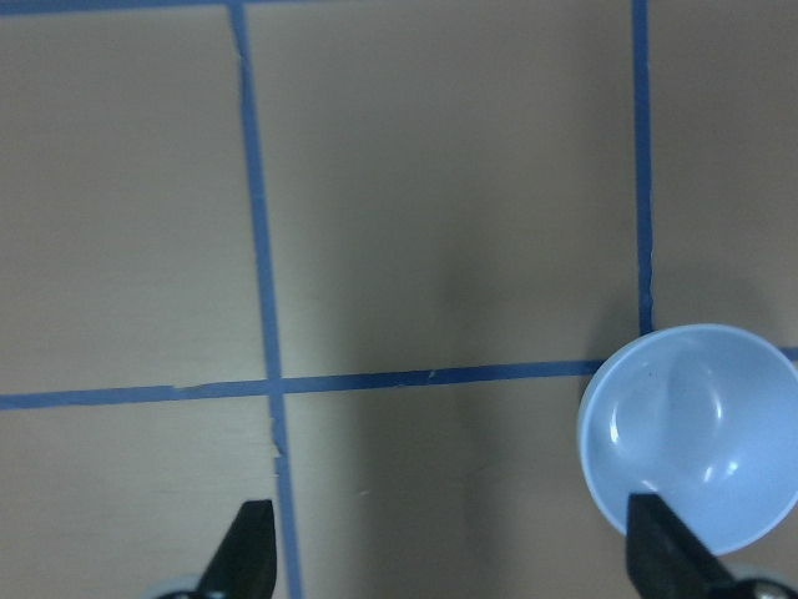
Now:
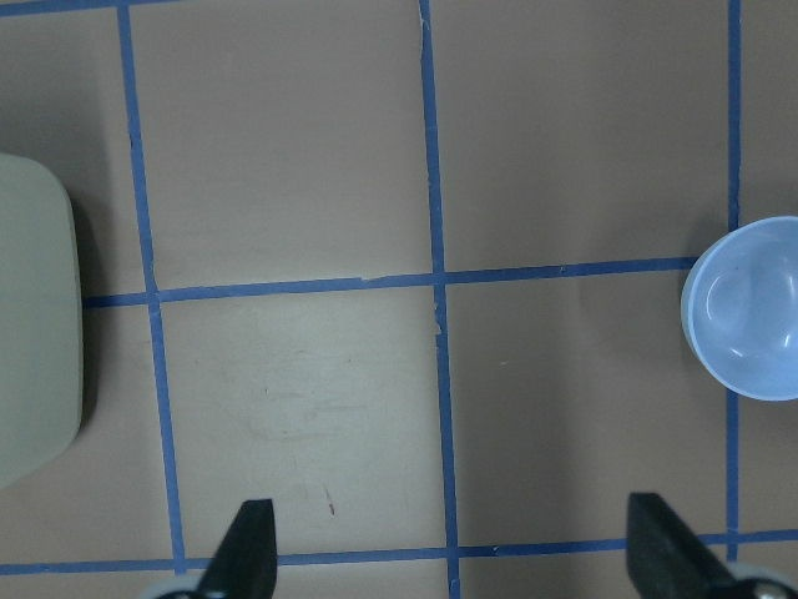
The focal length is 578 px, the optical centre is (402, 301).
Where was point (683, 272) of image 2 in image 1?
[584, 380]
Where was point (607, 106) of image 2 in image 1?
[486, 170]
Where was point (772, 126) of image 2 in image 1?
[694, 197]
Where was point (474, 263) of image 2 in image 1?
[320, 368]
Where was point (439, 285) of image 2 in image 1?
[275, 395]
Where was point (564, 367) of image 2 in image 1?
[437, 497]
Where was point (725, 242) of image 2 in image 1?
[625, 360]
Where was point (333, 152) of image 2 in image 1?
[132, 226]
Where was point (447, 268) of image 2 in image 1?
[284, 374]
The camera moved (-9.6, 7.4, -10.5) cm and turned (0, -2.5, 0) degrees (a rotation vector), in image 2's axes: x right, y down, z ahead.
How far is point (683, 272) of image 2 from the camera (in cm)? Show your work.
Same point in image 1: (584, 380)
Lens distortion: small
With the camera's turn undone = (584, 380) rotated by (0, 2.5, 0) degrees = (612, 381)
Disparity in y = 381 - 272 = 109 px
Pixels from centre = 381 - 301 = 80 px
Depth = (focal length * move down - pixels from centre * move ahead) / disparity = (578 * 7.4 - 80 * (-10.5)) / 109 = (4277.2 - (-840)) / 109 = 5117.2 / 109 = 46.9 cm
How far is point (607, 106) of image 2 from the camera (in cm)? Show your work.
Same point in image 1: (486, 170)
Lens distortion: small
With the camera's turn undone = (486, 170) rotated by (0, 2.5, 0) degrees = (512, 169)
Disparity in x = 512 - 607 = -95 px
Pixels from centre = 512 - 402 = 110 px
Depth = (focal length * move right - pixels from centre * move ahead) / disparity = (578 * (-9.6) - 110 * (-10.5)) / (-95) = (-5548.8 - (-1155)) / (-95) = -4393.8 / (-95) = 46.3 cm
